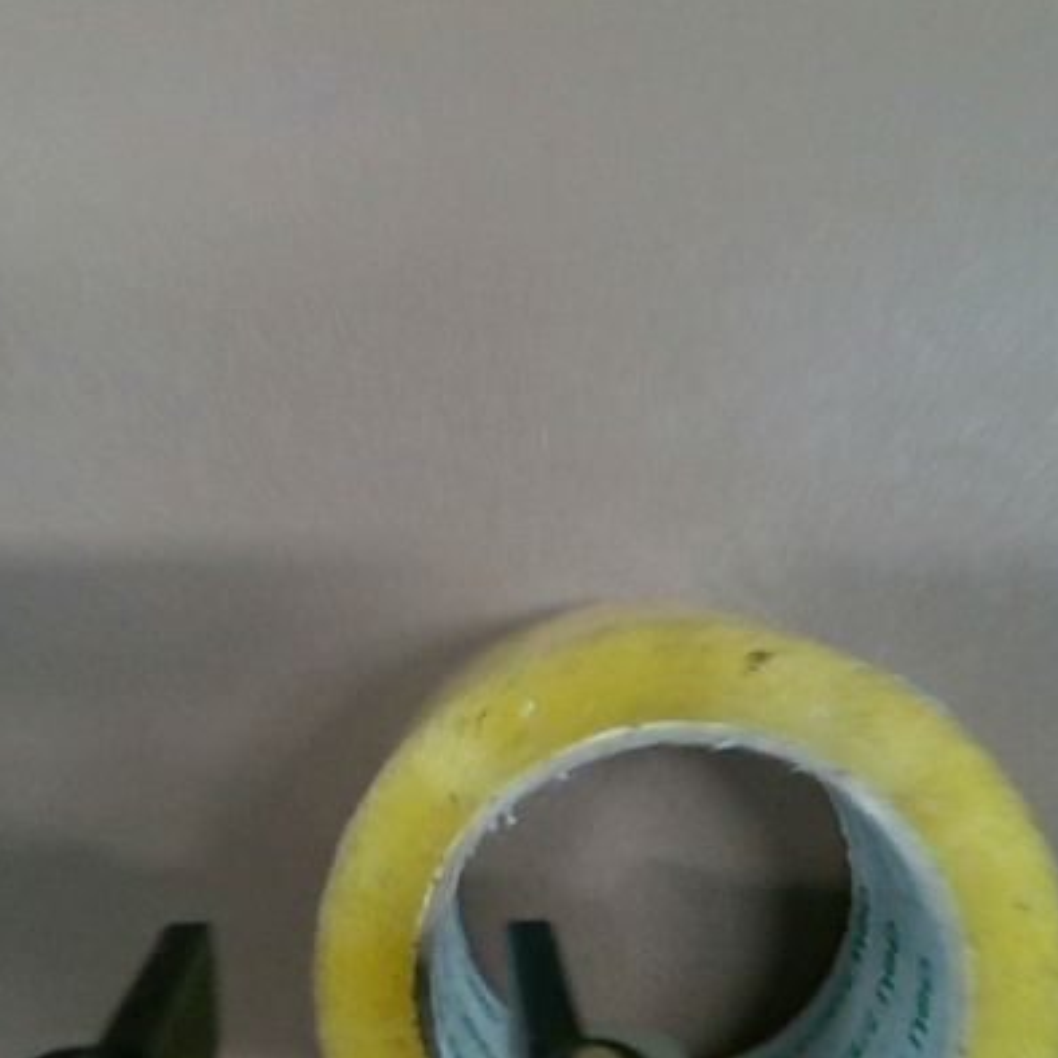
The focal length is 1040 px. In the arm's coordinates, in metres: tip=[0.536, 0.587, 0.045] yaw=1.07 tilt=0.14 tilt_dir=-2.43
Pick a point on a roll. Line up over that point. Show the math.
Roll: at (358, 951)
Where the gripper would land: (359, 970)
Error right in the image ~ 0.002 m
Error up in the image ~ 0.008 m
Image right, in the arm's axes = (cos(yaw), sin(yaw)) = (cos(1.07), sin(1.07)) = (0.480, 0.877)
Image up, in the arm's axes = (-sin(yaw), cos(yaw)) = (-0.877, 0.480)
Move = error right * image right + error up * image up = 0.002 * (0.480, 0.877) + 0.008 * (-0.877, 0.480) = (-0.006, 0.006) m
New position = tip + move = (0.536, 0.587) + (-0.006, 0.006) = (0.530, 0.593) m
Length of the move = sqrt((-0.006)**2 + 0.006**2) = 0.008 m
Lined up before moving (within 0.02 m)? 0.008 < 0.02, so yes
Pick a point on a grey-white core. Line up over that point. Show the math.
Grey-white core: at (892, 959)
Where the gripper would land: (359, 970)
Error right in the image ~ 0.085 m
Error up in the image ~ -0.001 m
Image right, in the arm's axes = (cos(yaw), sin(yaw)) = (cos(1.07), sin(1.07)) = (0.480, 0.877)
Image up, in the arm's axes = (-sin(yaw), cos(yaw)) = (-0.877, 0.480)
Move = error right * image right + error up * image up = 0.085 * (0.480, 0.877) + (-0.001) * (-0.877, 0.480) = (0.042, 0.074) m
New position = tip + move = (0.536, 0.587) + (0.042, 0.074) = (0.578, 0.661) m
Length of the move = sqrt(0.042**2 + 0.074**2) = 0.085 m
Lined up before moving (within 0.02 m)? 0.085 >= 0.02, so no
